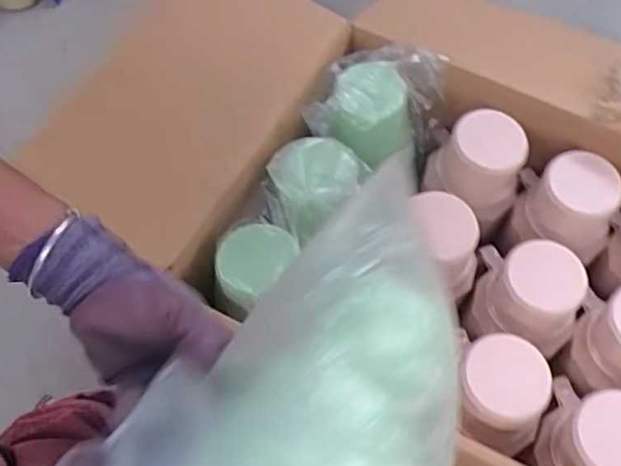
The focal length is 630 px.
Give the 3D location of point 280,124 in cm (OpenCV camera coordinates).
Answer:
(-3.6, -13.2, 79.2)

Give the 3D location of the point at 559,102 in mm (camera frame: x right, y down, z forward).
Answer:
(317, -166, 792)

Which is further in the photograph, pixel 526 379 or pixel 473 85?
pixel 473 85

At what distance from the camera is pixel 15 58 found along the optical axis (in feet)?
4.11

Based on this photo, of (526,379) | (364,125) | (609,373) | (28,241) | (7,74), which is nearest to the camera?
(28,241)

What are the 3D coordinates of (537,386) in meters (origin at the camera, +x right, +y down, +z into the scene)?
(0.223, 0.151, 0.599)

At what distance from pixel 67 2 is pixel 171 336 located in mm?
1076

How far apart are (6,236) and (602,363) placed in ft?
2.00

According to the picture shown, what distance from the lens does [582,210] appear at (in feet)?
2.40

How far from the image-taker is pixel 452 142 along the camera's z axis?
2.552ft

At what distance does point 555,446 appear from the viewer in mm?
641

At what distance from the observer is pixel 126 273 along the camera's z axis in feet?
1.33

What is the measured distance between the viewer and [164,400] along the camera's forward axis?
35.8 cm

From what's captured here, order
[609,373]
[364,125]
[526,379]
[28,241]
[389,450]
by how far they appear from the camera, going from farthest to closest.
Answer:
[364,125], [609,373], [526,379], [28,241], [389,450]

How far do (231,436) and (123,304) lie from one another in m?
0.12

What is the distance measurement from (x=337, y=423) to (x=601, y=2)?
135.3 cm

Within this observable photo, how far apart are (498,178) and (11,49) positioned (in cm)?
96.3

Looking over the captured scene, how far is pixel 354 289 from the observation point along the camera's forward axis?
335 mm

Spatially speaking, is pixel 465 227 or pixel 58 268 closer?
pixel 58 268

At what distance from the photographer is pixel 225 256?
695mm

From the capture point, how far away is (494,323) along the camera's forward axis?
0.71 meters

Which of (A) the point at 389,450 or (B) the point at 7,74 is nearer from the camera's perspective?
(A) the point at 389,450

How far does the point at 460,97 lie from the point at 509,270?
256 mm
